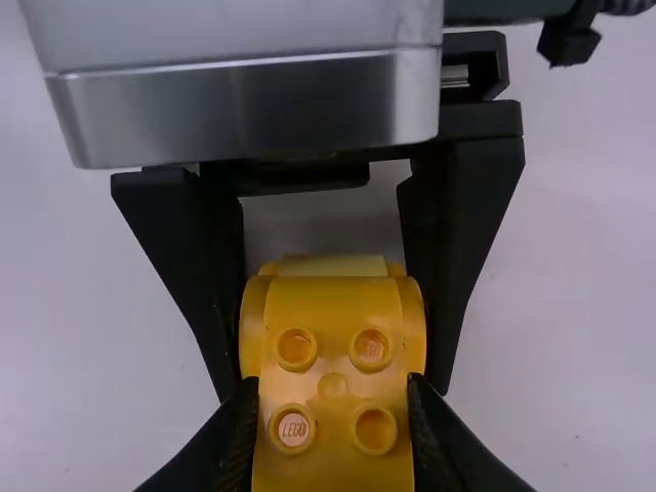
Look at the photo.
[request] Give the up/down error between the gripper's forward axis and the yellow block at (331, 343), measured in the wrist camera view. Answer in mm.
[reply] 15 mm up
